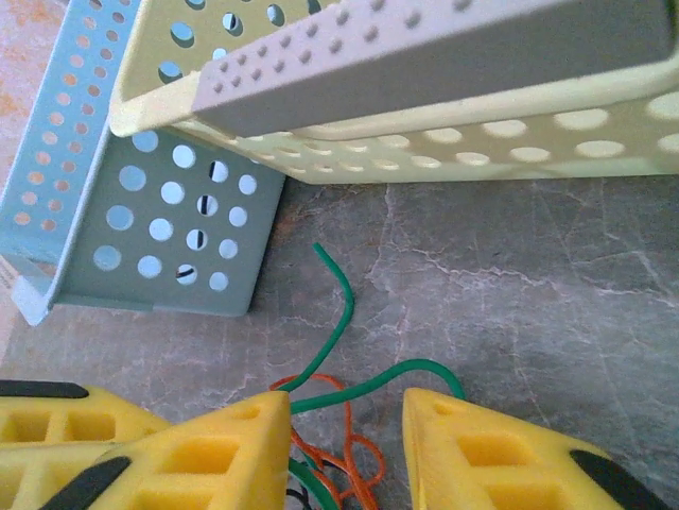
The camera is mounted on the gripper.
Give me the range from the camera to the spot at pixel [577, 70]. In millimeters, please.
about 46 mm
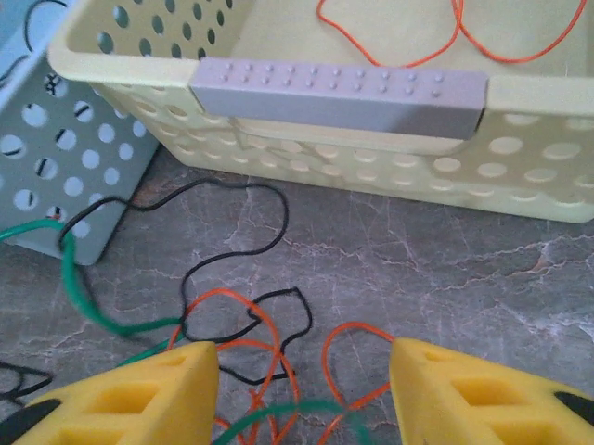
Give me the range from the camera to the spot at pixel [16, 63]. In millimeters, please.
about 276 mm
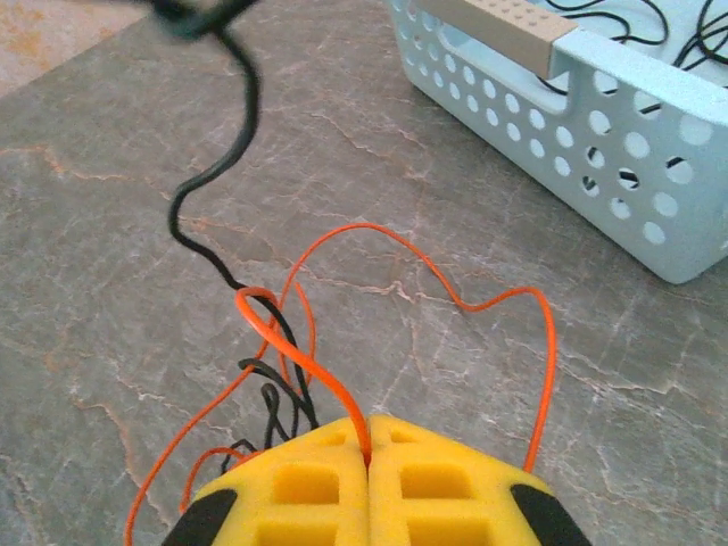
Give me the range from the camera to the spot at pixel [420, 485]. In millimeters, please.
about 72 mm
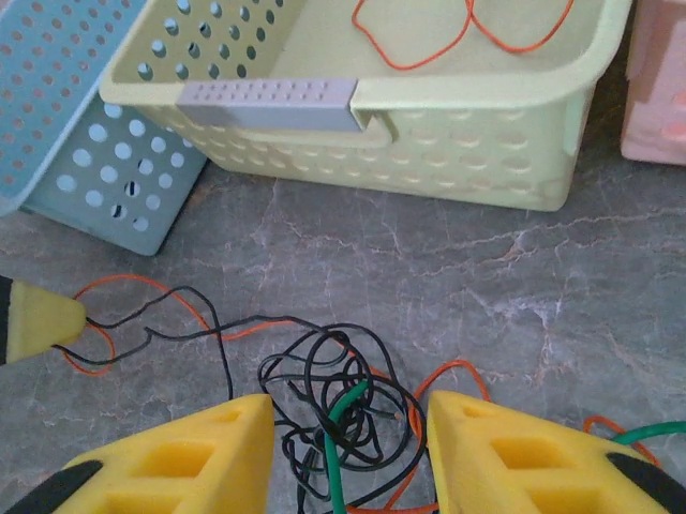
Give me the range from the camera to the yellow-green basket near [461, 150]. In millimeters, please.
about 143 mm
